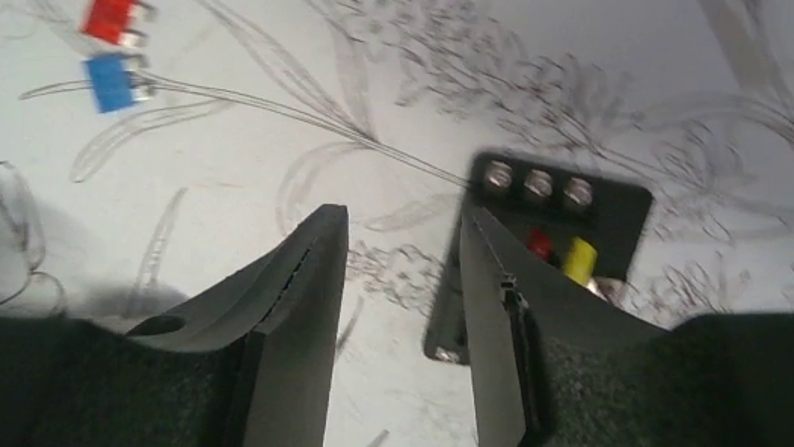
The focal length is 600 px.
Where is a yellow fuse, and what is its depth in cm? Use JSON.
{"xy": [580, 260], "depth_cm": 20.1}
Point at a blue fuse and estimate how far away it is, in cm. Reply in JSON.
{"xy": [110, 71], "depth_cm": 20.4}
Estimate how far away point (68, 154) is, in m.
0.214
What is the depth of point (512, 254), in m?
0.106
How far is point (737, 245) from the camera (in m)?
0.230
